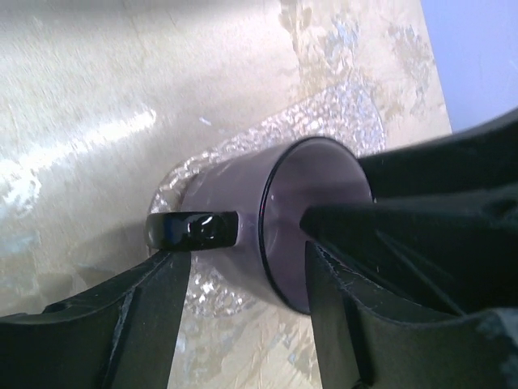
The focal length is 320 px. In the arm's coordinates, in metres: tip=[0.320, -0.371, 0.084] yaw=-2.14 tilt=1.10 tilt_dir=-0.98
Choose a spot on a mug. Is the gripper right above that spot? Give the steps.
Mug: pixel (244, 206)
Where the gripper would land: (246, 249)
Offset right in the image ≈ -0.007 m
Offset up in the image ≈ 0.020 m
Image right, in the arm's axes = (cos(yaw), sin(yaw)) = (cos(-2.14), sin(-2.14)) = (-0.539, -0.842)
Image up, in the arm's axes = (-sin(yaw), cos(yaw)) = (0.842, -0.539)
Move = offset right * image right + offset up * image up = -0.007 * (-0.539, -0.842) + 0.020 * (0.842, -0.539) = (0.021, -0.005) m
Target = tip + move = (0.320, -0.371) + (0.021, -0.005) = (0.341, -0.376) m
Distance to move = sqrt(0.021^2 + (-0.005)^2) = 0.022 m
Lined up (within 0.02 m)? 0.022 >= 0.02, so no
